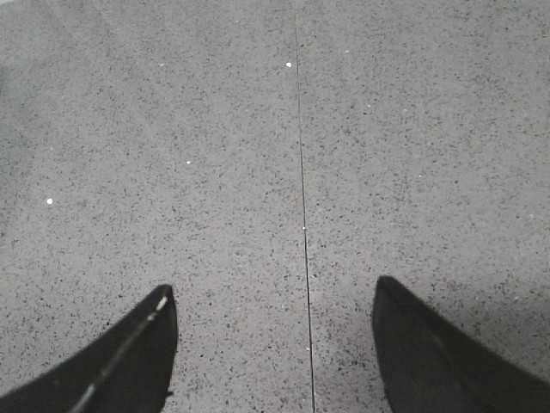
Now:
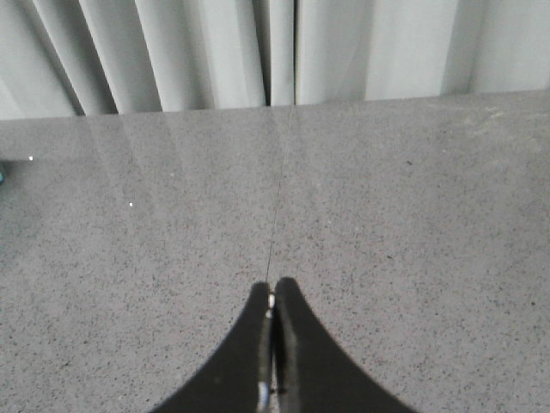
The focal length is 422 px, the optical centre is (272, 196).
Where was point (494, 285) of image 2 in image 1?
out of view
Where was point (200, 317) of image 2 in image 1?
[237, 252]
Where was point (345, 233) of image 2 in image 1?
[391, 119]
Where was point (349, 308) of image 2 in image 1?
[408, 222]
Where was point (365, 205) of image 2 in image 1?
[412, 73]
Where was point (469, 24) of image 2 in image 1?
out of view
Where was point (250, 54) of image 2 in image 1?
out of view
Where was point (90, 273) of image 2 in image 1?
[102, 212]
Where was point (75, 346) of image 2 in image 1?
[110, 302]
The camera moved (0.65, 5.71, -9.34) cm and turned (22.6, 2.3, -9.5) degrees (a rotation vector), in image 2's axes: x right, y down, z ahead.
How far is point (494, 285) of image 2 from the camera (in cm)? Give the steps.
Match in image 1: out of view, so can't triangulate
Depth ≈ 39.0 cm
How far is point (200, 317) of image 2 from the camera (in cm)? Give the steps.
Match in image 1: (237, 252)
Lens distortion: small
Corrected for the turn = (237, 252) rotated by (-22.6, -2.3, 9.5) degrees = (188, 431)
Shift in y = 431 - 317 = 114 px
Pixels from centre = 431 - 196 = 235 px
Depth = (focal length × move down - pixels from centre × move ahead) / shift = (422 × 5.71 - 235 × (-9.34)) / 114 = (2409.62 - (-2194.9)) / 114 = 4604.52 / 114 = 40.4 cm
